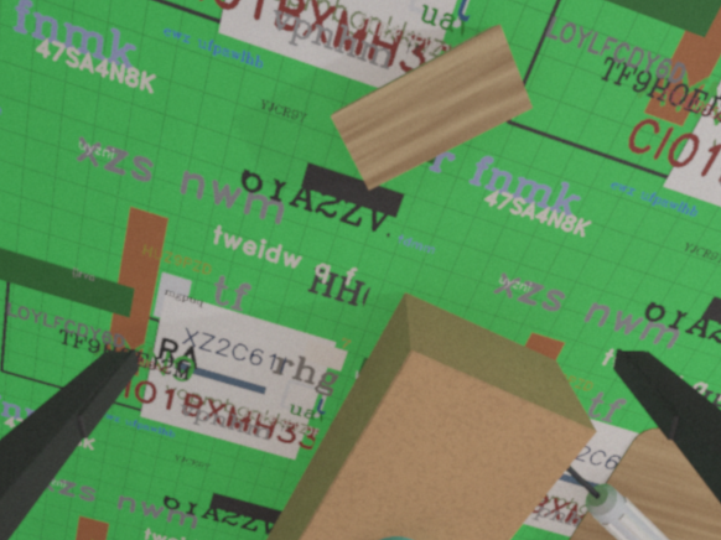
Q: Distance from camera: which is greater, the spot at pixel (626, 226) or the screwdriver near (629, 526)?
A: the screwdriver near (629, 526)
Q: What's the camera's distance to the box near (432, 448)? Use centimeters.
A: 21.2 centimeters
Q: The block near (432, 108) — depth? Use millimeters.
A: 199 millimeters
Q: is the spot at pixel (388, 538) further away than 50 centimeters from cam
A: no
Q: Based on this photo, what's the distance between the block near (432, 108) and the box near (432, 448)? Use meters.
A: 0.131 meters
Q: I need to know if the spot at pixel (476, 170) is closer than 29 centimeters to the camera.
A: yes
